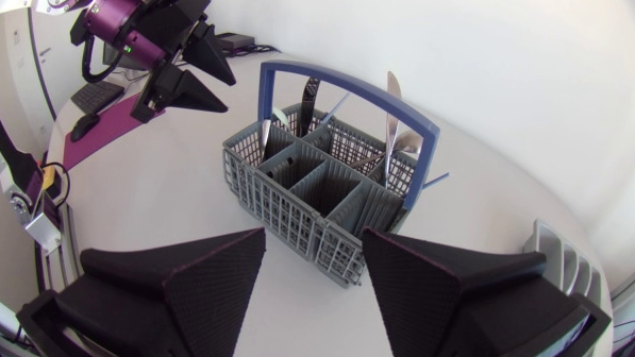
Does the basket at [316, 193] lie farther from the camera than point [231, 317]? Yes.
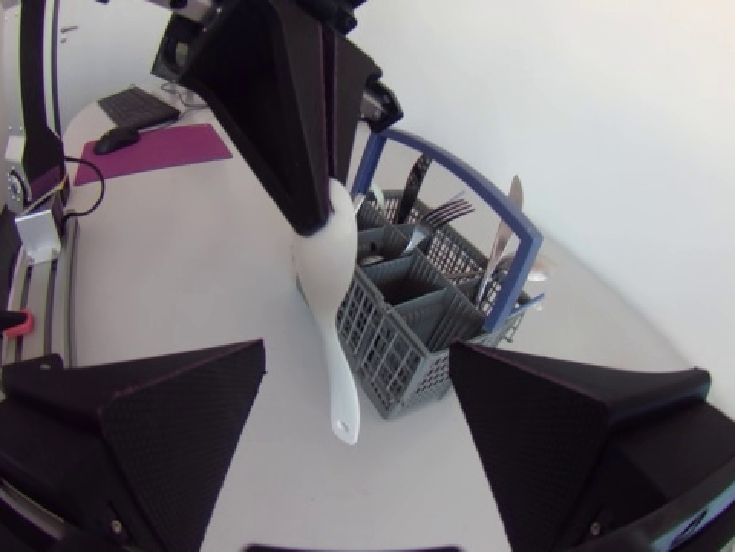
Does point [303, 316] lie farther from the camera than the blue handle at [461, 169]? Yes.
